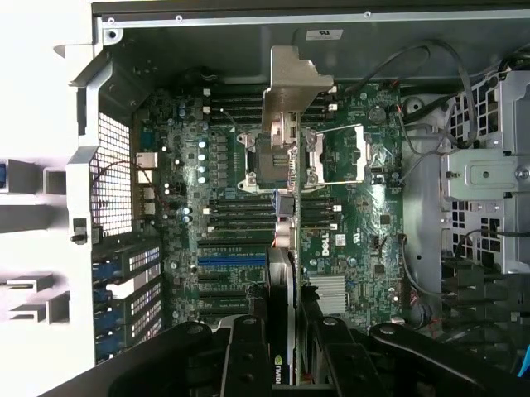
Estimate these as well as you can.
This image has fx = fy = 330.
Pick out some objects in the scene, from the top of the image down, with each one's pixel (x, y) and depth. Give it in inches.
1. green motherboard: [219, 176], 15.0 in
2. silver heatsink: [330, 291], 15.1 in

